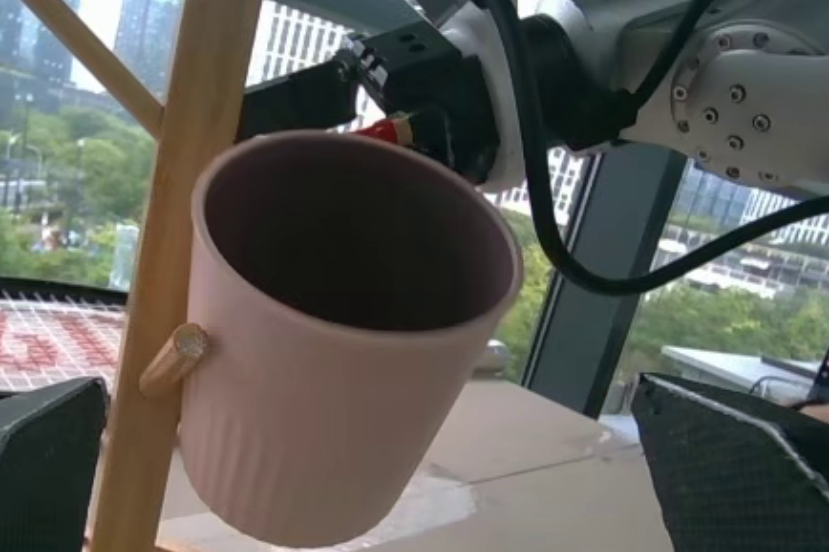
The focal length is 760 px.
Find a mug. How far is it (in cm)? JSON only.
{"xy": [340, 335], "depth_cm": 14.4}
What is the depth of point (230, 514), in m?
0.20
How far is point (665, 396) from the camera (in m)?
0.09
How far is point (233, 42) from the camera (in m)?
0.19
